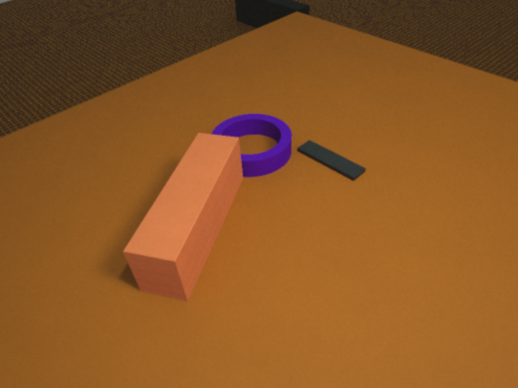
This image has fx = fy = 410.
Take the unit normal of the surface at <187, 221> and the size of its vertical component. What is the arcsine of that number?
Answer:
Around 89°.
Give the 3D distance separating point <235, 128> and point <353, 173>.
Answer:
Around 167 mm.
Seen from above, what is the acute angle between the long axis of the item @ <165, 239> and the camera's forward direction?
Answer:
Around 18°.
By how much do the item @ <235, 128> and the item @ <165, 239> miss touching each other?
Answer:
Around 4 mm.
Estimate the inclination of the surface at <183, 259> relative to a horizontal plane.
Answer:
Around 90°.
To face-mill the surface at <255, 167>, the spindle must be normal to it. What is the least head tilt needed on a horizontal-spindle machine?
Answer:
Around 0°.
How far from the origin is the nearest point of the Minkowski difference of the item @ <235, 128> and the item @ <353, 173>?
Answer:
Around 7 mm.
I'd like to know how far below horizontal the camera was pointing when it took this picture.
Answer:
Around 42°.
